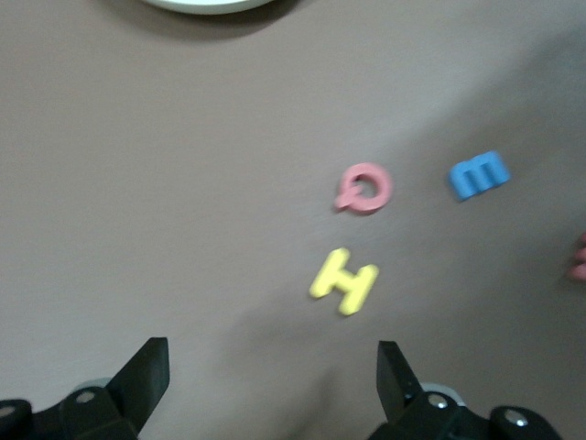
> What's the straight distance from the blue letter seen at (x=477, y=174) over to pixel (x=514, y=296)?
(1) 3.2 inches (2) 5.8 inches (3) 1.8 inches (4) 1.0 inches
1
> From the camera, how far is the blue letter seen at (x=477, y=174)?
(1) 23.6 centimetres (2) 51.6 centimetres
1
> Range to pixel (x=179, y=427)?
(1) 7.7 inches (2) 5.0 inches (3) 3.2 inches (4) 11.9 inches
1
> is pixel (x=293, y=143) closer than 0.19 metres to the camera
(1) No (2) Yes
1
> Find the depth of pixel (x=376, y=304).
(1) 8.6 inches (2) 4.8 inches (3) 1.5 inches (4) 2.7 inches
1
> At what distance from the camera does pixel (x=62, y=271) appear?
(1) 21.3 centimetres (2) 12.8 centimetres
1
